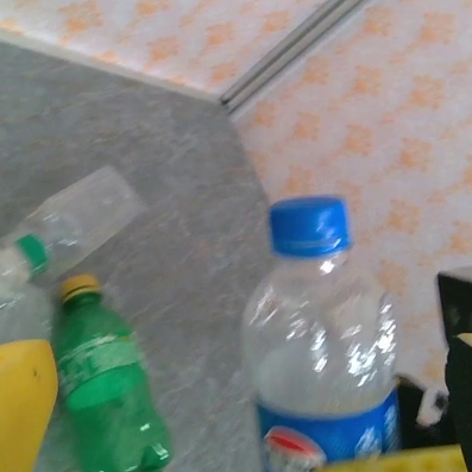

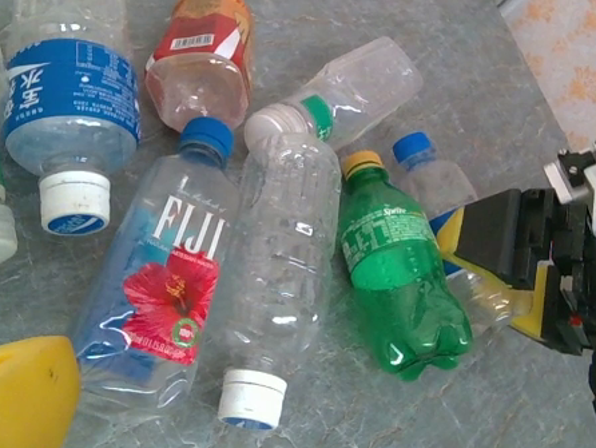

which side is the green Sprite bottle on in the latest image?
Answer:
Right.
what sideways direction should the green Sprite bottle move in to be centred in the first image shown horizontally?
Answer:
Right.
